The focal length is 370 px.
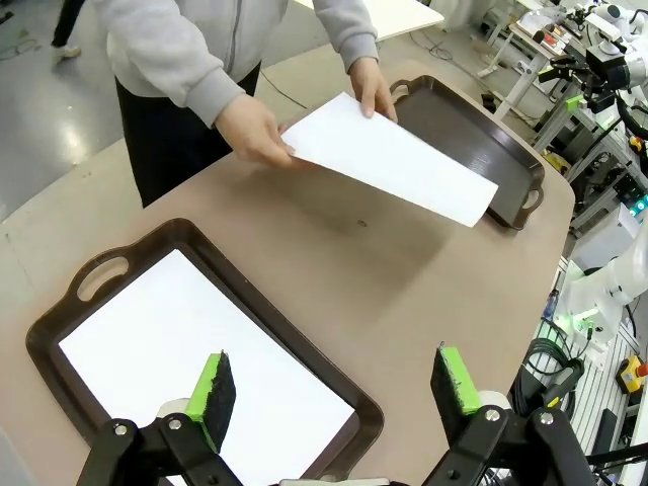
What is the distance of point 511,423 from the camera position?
0.089 metres

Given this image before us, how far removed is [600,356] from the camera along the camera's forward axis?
73.0 centimetres

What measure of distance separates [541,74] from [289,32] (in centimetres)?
237.8

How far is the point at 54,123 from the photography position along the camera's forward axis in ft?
5.224

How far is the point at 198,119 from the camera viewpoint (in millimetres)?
679

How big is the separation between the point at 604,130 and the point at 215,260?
7.115 feet

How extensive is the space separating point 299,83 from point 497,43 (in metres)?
3.041

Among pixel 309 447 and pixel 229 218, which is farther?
pixel 229 218

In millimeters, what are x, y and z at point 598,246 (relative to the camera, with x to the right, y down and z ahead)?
(1631, 15, 1708)

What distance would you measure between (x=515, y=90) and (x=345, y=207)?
1.937 metres

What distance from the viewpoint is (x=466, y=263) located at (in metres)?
0.592

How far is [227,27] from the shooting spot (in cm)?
51.0

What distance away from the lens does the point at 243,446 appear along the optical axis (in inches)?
14.75

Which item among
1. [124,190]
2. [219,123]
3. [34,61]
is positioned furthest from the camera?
[34,61]

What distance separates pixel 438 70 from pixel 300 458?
3.199 meters

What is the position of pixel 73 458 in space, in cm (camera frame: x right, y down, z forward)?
(-29.8, 25.7, 31.0)

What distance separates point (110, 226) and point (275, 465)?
1.373m

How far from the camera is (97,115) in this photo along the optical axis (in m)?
1.689

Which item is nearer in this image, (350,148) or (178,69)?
(178,69)

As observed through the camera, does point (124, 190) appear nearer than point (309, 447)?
No

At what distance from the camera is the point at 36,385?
337 mm

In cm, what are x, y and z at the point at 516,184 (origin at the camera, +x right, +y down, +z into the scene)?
(44.0, -13.3, 73.5)

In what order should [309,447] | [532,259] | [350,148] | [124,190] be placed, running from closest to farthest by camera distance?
1. [309,447]
2. [350,148]
3. [532,259]
4. [124,190]
